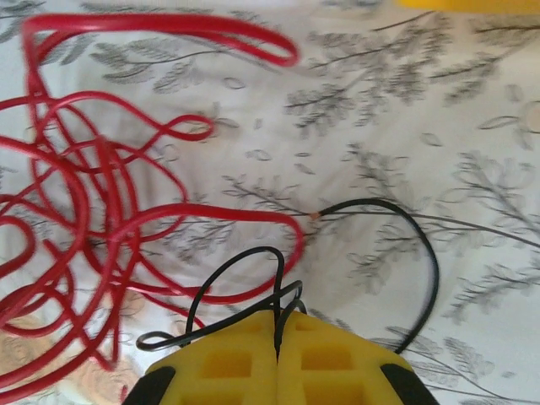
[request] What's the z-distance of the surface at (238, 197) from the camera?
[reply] Around 10.7 centimetres.
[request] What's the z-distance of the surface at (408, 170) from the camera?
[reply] Around 9.7 centimetres.
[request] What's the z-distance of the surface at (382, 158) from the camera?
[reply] Around 9.8 centimetres.
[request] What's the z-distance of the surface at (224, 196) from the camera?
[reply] Around 10.8 centimetres.
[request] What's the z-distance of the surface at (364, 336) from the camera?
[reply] Around 10.8 centimetres.
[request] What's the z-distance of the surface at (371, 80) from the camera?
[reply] Around 9.5 centimetres.
